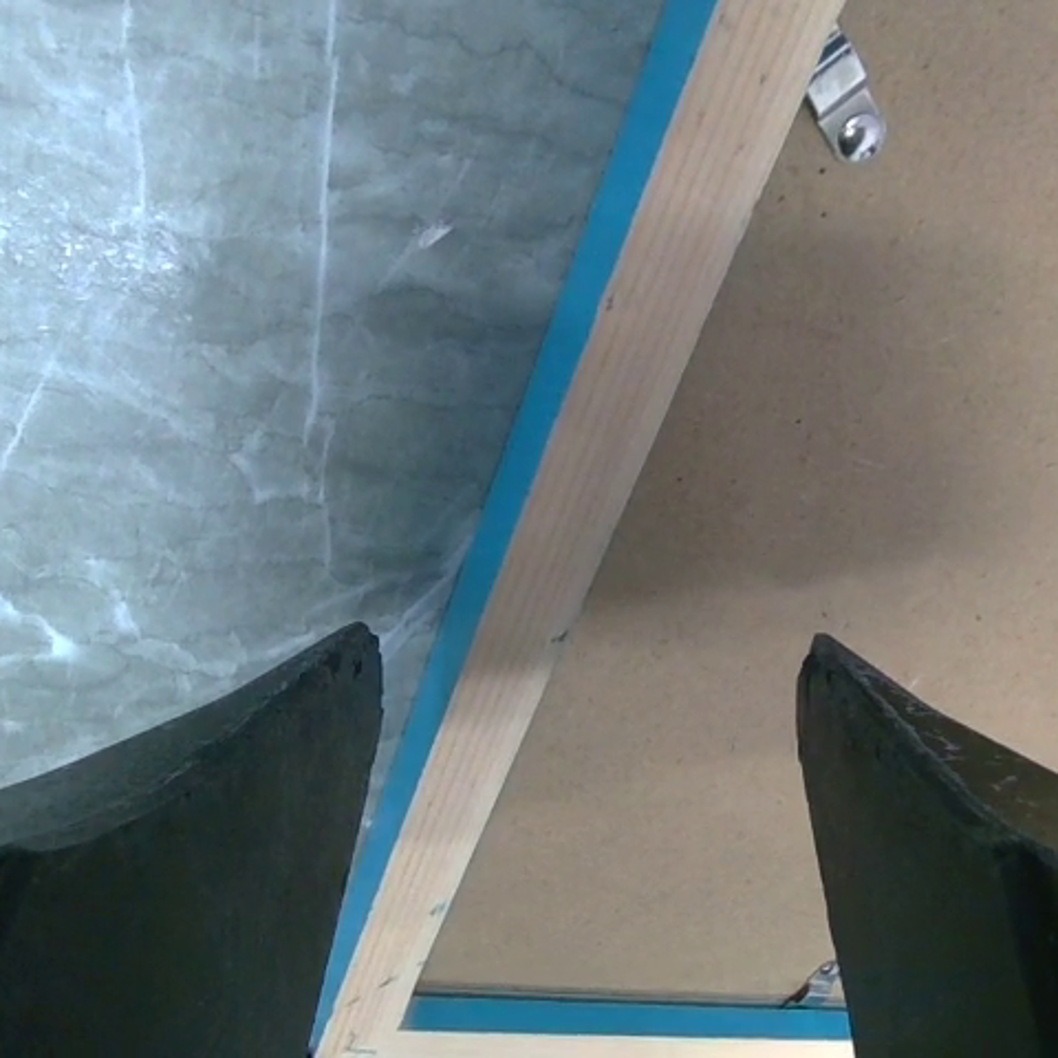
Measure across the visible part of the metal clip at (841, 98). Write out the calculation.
True size ≈ 1.5 cm
Endpoints: (822, 54), (867, 159)
Size in the image = √((867 - 822)² + (159 - 54)²) = 114 px
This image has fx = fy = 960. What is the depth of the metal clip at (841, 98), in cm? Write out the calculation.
Depth = focal length · true size / size in the image = 960 · 1.5 / 114 = 12.6 cm
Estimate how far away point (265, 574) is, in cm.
15.6
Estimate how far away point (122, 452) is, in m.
0.140
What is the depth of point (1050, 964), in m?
0.061
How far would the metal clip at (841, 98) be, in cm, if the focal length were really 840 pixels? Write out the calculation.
Depth = focal length · true size / size in the image = 840 · 1.5 / 114 = 11.1 cm
